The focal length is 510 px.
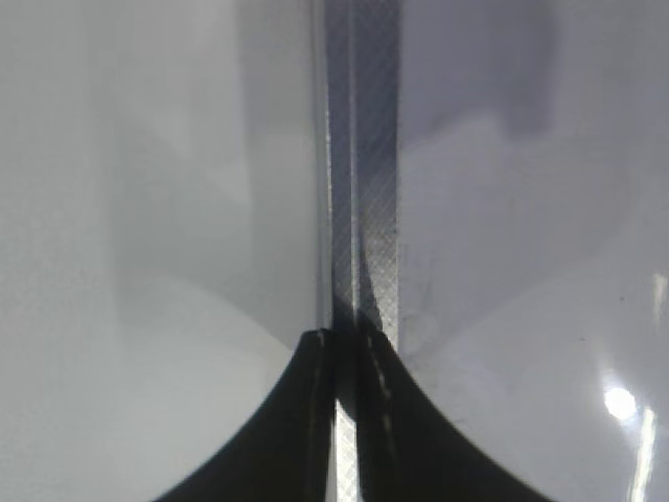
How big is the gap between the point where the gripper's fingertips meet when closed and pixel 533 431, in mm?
54

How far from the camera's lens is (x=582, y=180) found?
0.114m

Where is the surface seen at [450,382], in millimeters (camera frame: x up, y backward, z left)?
(-36, -125, -28)

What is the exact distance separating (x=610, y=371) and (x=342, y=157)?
0.290 ft

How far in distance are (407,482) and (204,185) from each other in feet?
0.227

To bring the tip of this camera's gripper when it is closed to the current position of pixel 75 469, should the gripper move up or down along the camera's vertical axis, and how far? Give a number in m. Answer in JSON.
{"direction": "down", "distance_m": 0.022}

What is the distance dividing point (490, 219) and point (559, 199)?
0.052 feet

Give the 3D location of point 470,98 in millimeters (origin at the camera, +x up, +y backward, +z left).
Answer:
(27, -105, -28)

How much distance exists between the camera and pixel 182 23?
0.324ft

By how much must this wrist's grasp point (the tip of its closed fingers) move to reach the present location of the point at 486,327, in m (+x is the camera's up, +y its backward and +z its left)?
(0.010, -0.001, -0.034)

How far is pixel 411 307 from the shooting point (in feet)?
0.387

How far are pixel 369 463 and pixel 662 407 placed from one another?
101 mm

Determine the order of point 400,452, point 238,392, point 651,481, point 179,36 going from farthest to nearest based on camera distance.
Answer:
1. point 651,481
2. point 238,392
3. point 179,36
4. point 400,452

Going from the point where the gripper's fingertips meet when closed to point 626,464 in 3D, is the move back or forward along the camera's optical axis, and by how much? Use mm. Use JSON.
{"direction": "forward", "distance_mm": 23}

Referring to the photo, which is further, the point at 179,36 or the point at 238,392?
the point at 238,392

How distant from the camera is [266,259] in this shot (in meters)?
0.113

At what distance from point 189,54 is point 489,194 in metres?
0.068

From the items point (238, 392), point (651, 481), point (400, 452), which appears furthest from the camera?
point (651, 481)

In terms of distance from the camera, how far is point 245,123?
0.105m

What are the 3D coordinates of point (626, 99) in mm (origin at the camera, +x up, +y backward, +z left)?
(29, -112, -63)

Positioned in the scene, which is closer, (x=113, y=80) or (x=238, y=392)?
(x=113, y=80)

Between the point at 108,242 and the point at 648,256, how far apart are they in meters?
0.122

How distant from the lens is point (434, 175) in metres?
0.109

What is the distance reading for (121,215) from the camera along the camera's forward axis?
106 mm

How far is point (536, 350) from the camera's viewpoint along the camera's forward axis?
0.415 ft

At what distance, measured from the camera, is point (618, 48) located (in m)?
0.108

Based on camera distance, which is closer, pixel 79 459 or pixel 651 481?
pixel 79 459
